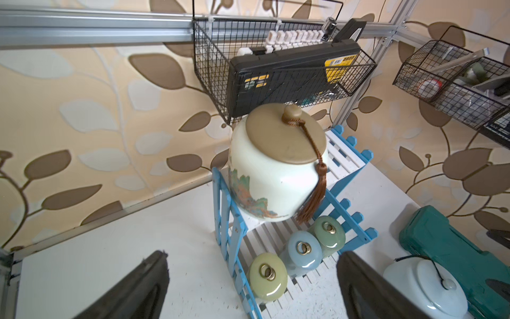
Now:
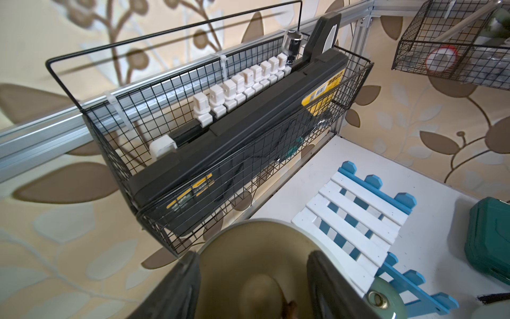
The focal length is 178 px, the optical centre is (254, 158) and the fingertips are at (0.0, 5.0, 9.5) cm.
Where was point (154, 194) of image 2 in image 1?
[245, 68]
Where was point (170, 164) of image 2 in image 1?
[253, 59]
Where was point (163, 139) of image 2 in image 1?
[246, 49]
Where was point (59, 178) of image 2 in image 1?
[154, 60]
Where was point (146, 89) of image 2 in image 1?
[229, 21]
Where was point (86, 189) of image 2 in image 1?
[163, 77]
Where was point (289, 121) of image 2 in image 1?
[313, 72]
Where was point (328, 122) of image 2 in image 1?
[333, 96]
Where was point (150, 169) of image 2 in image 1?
[242, 57]
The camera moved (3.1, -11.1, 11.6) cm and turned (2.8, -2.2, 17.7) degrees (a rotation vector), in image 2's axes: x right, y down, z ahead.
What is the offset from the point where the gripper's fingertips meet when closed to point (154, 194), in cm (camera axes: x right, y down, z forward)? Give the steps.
In image 1: (245, 68)
Lens distortion: small, but non-square pixels can throw off triangulation
Depth ≈ 11.5 cm
Right of the camera = (x - centre x) × depth / focal length = (154 - 254) × 11.5 / 178 = -6.5 cm
Down from the camera = (y - centre y) × depth / focal length = (194 - 158) × 11.5 / 178 = 2.3 cm
Offset = (right, down, depth) - fingertips = (-6.5, 2.3, 11.5) - (0.0, 5.0, 9.5) = (-6.5, -2.7, 2.0) cm
Between the fingers? no
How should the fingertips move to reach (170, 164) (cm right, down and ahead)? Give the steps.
In image 1: (253, 59)
Lens distortion: small, but non-square pixels can throw off triangulation
Depth ≈ 12.6 cm
Right of the camera = (x - centre x) × depth / focal length = (170 - 254) × 12.6 / 178 = -5.9 cm
Down from the camera = (y - centre y) × depth / focal length = (164 - 158) × 12.6 / 178 = 0.4 cm
Offset = (right, down, depth) - fingertips = (-5.9, 0.4, 12.6) - (0.0, 5.0, 9.5) = (-5.9, -4.6, 3.1) cm
Between the fingers? no
